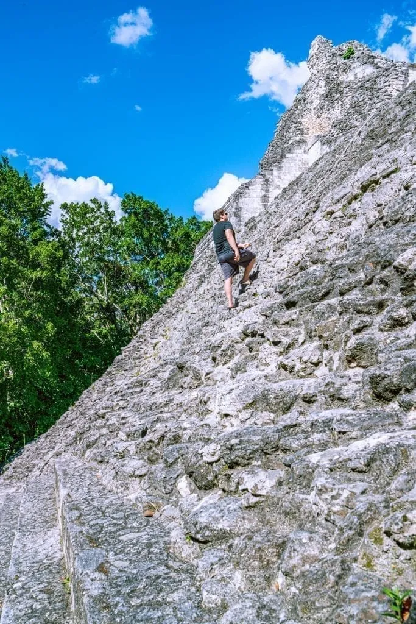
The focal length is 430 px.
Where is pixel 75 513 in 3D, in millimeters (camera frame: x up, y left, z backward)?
(-1708, 1122, -3645)

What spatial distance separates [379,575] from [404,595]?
0.13 metres

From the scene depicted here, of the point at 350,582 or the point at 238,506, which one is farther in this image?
the point at 238,506

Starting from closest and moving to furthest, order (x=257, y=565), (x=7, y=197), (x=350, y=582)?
(x=350, y=582) < (x=257, y=565) < (x=7, y=197)

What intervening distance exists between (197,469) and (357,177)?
515cm

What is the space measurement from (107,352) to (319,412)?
2117 cm

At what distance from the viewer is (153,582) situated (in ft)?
7.35

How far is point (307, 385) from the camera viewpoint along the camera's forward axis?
3.29 meters

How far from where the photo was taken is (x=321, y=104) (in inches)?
679

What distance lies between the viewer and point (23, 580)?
3.05m

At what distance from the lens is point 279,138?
18.7 metres

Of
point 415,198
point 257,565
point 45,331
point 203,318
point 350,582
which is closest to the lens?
point 350,582

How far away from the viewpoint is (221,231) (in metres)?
6.71

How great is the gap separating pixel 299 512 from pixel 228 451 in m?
0.88

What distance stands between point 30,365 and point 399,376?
49.8 feet

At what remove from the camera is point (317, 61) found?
1811 centimetres

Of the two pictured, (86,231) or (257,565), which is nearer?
(257,565)

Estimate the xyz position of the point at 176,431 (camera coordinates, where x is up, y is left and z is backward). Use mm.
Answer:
(-1140, 302, -4090)

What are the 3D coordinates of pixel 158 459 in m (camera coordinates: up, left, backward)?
(-1.40, 0.47, -4.07)

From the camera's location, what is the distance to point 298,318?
427cm

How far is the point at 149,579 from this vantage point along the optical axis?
2.27 m

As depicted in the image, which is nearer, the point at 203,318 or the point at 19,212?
the point at 203,318

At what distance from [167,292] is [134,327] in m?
3.33
